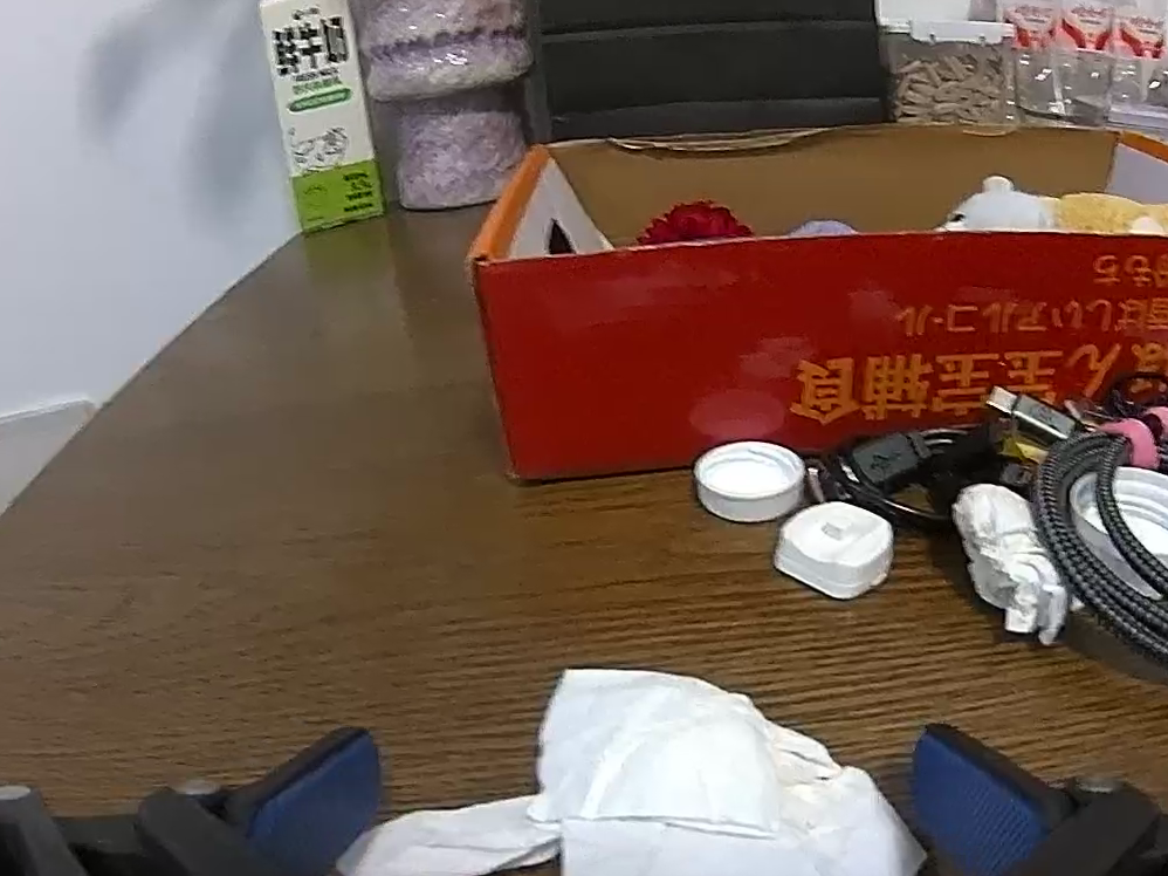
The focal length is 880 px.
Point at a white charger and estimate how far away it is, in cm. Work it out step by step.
Location: (833, 551)
Endpoints: (781, 527), (889, 570)
Size in the image = sqrt((889 - 781)^2 + (570 - 527)^2) = 116 px
Physical size: about 3.0 cm
Depth = focal length * physical size / size in the image = 880 * 3.0 / 116 = 22.8 cm
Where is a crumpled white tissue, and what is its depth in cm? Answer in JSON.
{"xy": [702, 826], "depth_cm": 13.4}
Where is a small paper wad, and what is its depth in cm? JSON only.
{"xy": [1007, 556], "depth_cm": 19.2}
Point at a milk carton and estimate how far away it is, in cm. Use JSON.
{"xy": [318, 100], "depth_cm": 61.7}
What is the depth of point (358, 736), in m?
0.139
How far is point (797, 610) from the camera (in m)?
0.214
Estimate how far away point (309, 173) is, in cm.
64.6
